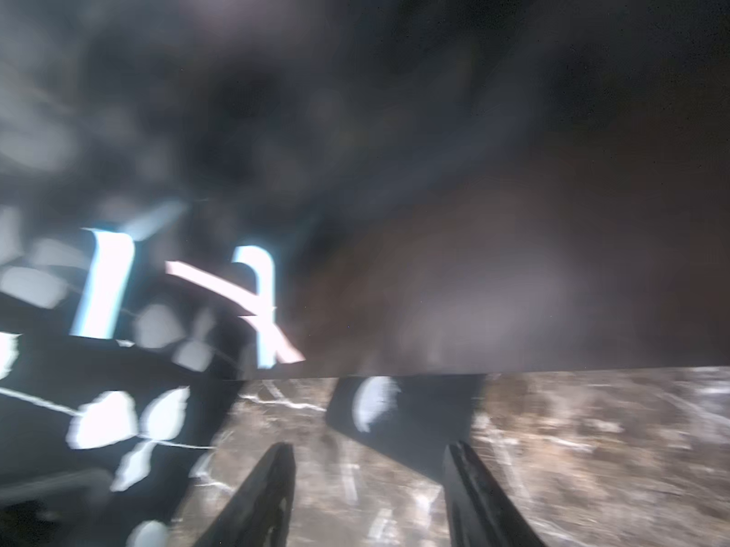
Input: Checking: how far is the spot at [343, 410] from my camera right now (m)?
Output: 0.547
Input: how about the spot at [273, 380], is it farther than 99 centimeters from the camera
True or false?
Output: False.
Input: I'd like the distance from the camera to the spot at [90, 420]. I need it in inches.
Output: 21.1
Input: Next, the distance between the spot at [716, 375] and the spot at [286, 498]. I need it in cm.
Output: 46.7
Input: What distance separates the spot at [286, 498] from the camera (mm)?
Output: 91
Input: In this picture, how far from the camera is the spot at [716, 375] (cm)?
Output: 32.7
